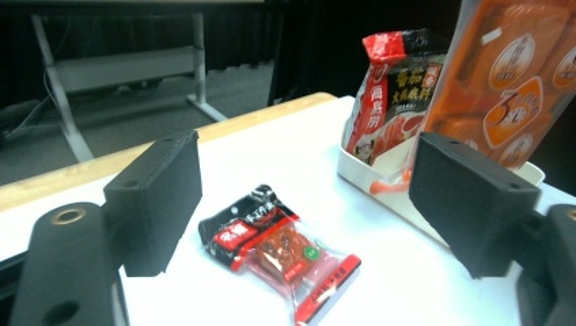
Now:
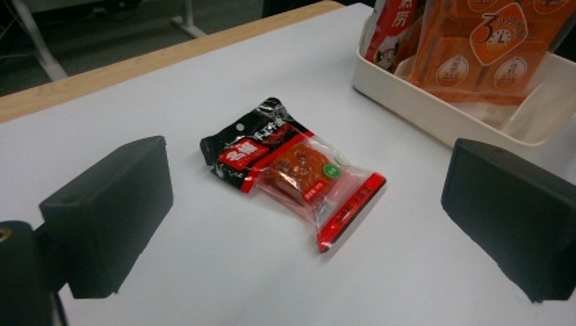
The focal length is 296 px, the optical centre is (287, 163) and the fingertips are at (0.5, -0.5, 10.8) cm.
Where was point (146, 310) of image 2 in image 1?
out of view
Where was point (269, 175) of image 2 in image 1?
[256, 255]
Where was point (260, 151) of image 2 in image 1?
[249, 232]
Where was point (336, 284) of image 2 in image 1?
out of view
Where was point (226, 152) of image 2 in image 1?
[220, 233]
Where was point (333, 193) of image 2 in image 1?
[312, 273]
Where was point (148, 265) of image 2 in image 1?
out of view
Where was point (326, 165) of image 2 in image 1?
[307, 246]
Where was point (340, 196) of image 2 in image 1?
[318, 276]
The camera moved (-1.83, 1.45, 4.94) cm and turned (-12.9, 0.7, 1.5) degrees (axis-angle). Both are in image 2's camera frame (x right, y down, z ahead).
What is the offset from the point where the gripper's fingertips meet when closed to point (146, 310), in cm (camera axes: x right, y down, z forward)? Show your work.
In image 1: out of view, so can't triangulate
Depth: about 19.4 cm
Right of the camera: about -9.4 cm
Down from the camera: about 9.8 cm
From the fingertips = (right, down, depth) - fingertips = (-9.4, 9.8, 19.4) - (0.5, -0.5, 10.8) = (-9.9, 10.3, 8.6) cm
Would closing now pinch that exact spot? no
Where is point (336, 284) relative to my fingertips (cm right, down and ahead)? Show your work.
In image 1: out of view, so can't triangulate
Depth: about 22.2 cm
Right of the camera = (x - centre x) * depth / focal length = (336 - 287) * 22.2 / 296 = 3.7 cm
Down from the camera = (y - centre y) * depth / focal length = (284 - 163) * 22.2 / 296 = 9.1 cm
From the fingertips = (right, down, depth) - fingertips = (3.7, 9.1, 22.2) - (0.5, -0.5, 10.8) = (3.2, 9.6, 11.4) cm
Would closing now pinch that exact spot? no
